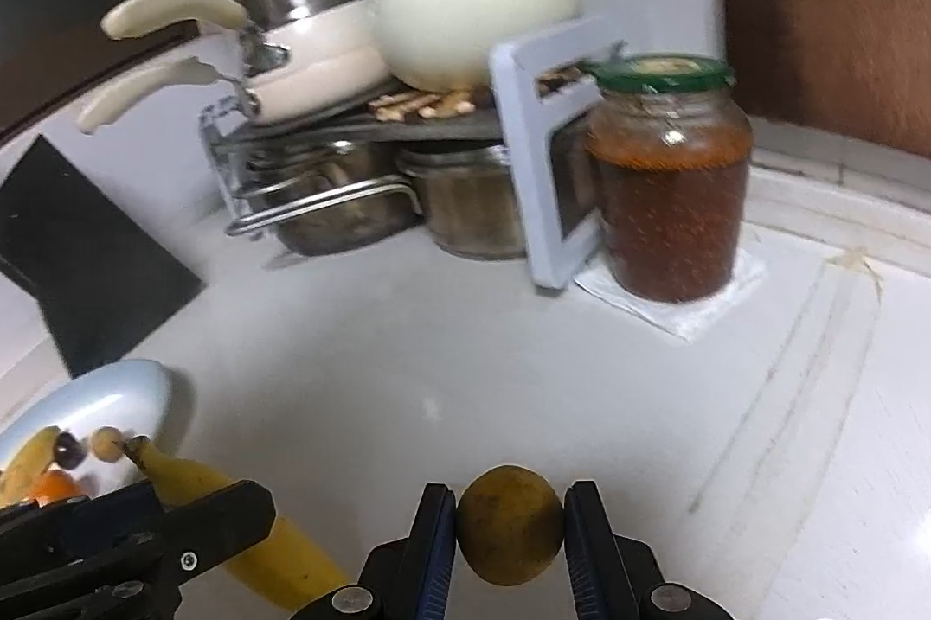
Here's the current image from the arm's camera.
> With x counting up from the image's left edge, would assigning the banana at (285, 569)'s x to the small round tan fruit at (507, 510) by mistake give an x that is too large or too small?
Too small.
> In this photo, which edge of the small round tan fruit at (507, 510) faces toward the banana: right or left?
Left.
